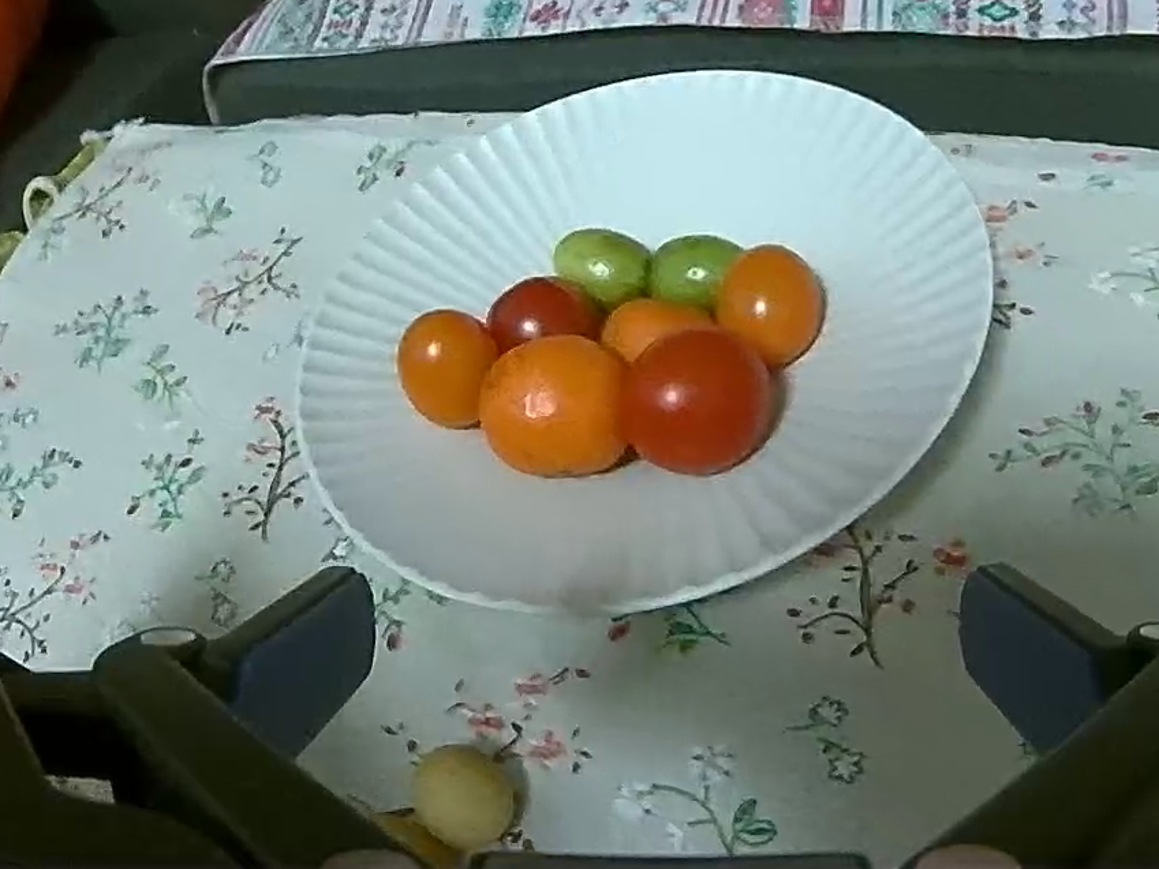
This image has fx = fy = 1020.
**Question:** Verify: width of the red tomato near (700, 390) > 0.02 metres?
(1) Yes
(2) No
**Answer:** 1

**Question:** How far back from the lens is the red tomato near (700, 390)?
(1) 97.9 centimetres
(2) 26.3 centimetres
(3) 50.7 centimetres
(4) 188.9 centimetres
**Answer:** 2

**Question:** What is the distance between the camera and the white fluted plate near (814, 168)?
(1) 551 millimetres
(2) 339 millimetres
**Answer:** 2

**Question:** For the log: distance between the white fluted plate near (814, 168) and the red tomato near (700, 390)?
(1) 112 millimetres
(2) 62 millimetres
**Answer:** 1

